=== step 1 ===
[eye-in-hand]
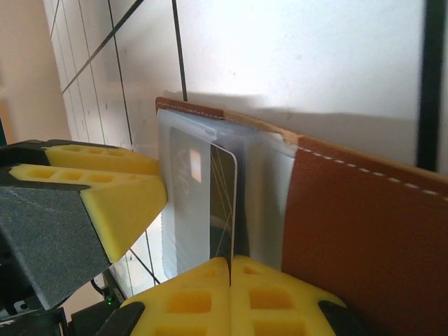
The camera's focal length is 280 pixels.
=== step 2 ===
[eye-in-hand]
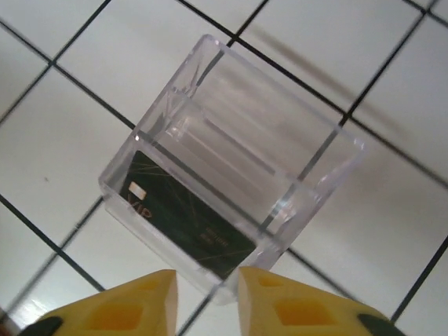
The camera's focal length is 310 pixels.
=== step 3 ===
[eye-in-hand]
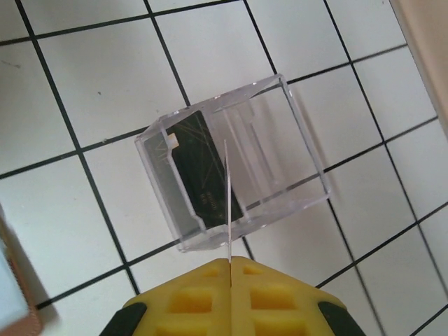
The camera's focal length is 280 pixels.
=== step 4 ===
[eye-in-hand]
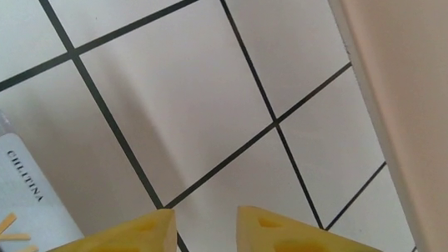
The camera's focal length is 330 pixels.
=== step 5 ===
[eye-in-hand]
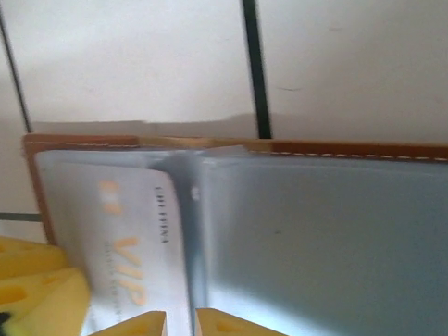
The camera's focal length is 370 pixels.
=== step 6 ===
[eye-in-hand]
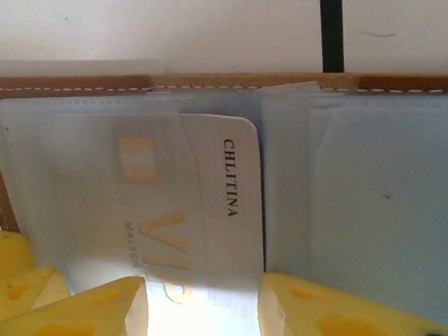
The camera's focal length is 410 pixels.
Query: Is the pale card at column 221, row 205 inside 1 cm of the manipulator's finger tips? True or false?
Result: False
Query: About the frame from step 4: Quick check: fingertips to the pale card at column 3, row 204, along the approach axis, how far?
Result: 0.8 cm
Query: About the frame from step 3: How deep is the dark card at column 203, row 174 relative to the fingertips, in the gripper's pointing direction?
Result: 11.9 cm
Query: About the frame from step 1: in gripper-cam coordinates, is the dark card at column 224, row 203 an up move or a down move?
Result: Up
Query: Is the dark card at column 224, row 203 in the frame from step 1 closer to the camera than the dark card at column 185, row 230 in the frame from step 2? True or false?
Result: True
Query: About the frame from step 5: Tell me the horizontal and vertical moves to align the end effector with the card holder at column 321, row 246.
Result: 3.3 cm right, then 2.3 cm up
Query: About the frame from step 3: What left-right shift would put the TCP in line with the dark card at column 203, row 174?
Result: 1.8 cm left
